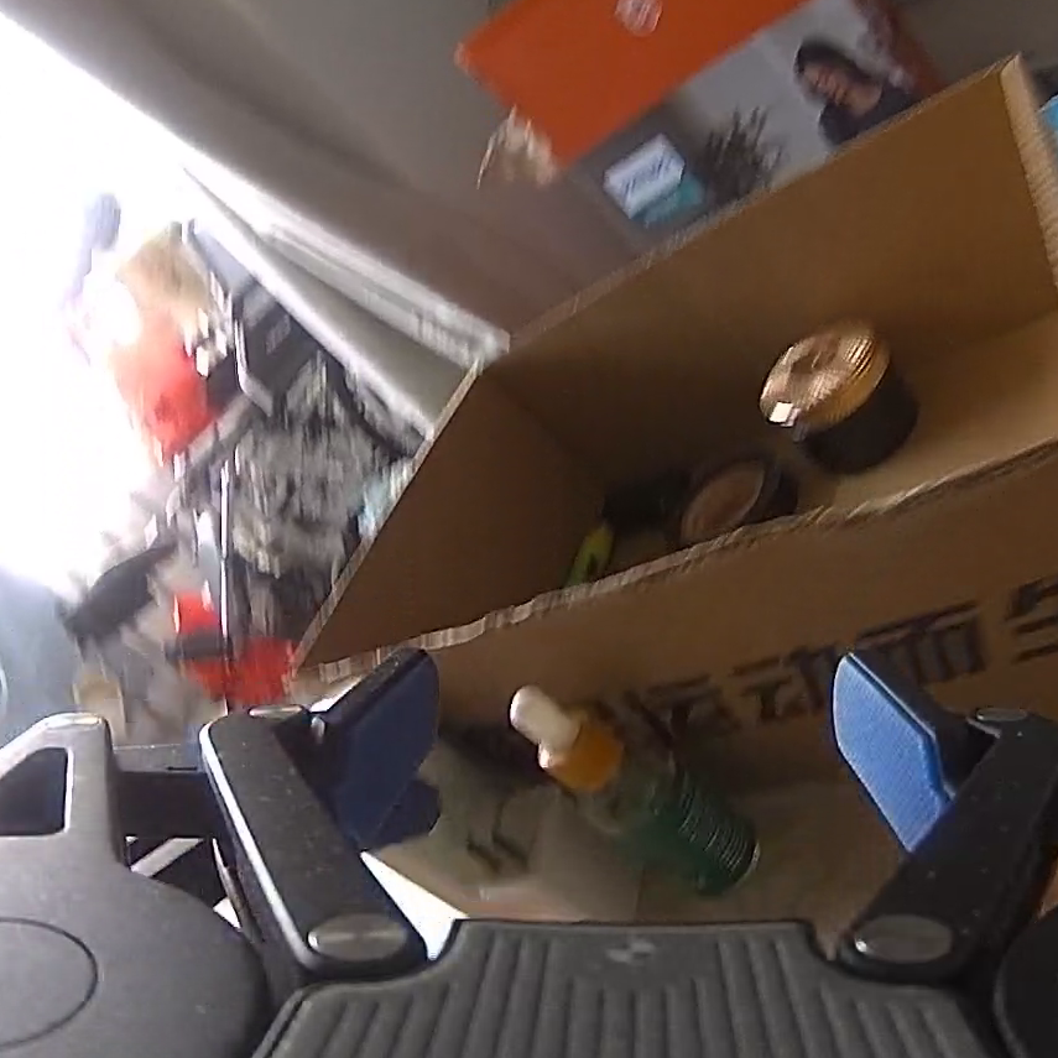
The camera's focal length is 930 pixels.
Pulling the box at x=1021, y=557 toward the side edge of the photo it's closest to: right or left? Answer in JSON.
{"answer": "right"}
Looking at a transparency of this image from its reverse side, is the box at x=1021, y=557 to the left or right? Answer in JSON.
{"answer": "left"}
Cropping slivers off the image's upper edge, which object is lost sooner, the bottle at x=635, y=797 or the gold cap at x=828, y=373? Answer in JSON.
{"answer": "the gold cap"}
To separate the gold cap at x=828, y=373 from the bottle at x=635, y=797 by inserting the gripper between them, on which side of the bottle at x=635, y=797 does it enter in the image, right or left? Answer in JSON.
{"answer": "right"}
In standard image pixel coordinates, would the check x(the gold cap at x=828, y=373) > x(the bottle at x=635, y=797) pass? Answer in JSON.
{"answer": "yes"}
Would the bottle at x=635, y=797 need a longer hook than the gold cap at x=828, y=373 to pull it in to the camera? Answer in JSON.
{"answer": "no"}
